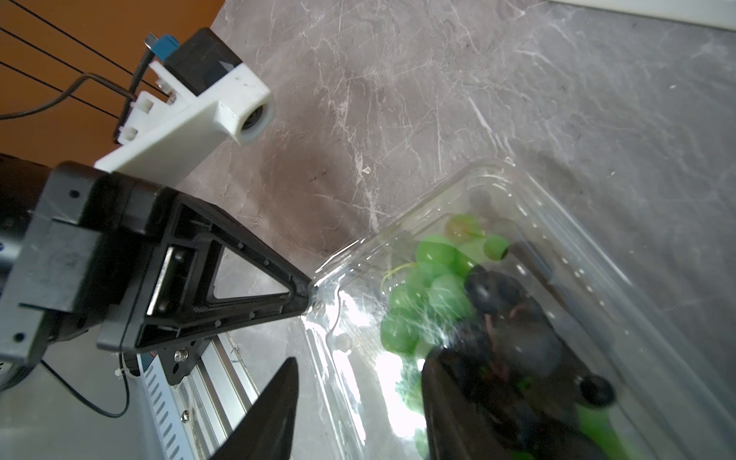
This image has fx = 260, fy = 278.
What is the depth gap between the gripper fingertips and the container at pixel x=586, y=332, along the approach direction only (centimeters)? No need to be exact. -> Estimated 4 centimeters.
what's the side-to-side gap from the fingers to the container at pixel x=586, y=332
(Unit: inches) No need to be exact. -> 5 inches to the right to line up with the container at pixel x=586, y=332.
